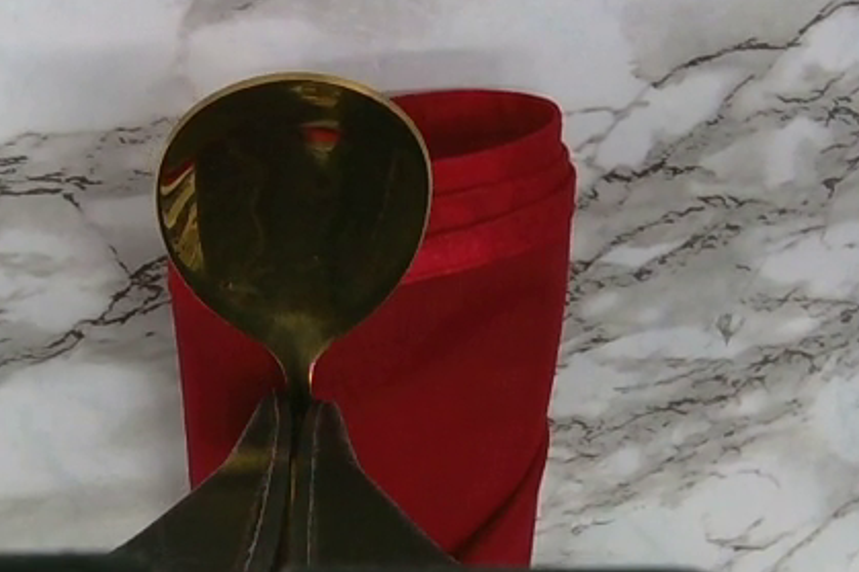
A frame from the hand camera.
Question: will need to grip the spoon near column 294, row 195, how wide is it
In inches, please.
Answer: Approximately 1.6 inches

